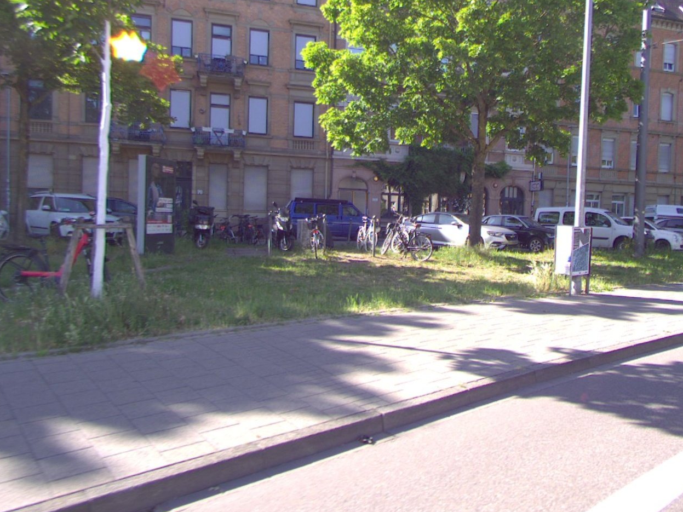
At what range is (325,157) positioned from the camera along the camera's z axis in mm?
30154

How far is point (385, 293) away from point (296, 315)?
1.83 m

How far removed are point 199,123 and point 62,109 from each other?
20.7 feet

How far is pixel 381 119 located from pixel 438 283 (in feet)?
16.3

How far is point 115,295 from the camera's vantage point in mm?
6619

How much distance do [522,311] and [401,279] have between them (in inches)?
136

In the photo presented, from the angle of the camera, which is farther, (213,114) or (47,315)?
(213,114)

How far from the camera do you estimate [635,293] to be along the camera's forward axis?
10.0m

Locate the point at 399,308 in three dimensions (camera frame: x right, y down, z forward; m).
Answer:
(0.86, 0.73, 7.92)

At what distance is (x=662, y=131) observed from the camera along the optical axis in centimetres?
3518

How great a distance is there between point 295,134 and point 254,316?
24092 mm

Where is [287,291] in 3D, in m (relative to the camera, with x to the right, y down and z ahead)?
(-0.87, 0.55, 9.04)

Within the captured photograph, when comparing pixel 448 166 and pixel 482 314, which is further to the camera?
pixel 448 166

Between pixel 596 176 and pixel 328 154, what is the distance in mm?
17895

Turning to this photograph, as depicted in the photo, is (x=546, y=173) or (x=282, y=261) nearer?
(x=282, y=261)

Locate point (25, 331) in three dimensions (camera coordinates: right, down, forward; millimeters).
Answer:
(-3257, 744, 5886)

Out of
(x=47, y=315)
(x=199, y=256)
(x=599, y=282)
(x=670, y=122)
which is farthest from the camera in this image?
(x=670, y=122)

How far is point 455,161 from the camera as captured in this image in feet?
101

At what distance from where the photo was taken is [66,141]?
27096mm

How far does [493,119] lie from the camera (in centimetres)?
1728

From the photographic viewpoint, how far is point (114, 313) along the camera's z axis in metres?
6.15

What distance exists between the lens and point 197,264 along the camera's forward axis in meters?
12.1

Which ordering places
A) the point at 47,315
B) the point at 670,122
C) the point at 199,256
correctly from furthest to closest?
the point at 670,122 → the point at 199,256 → the point at 47,315
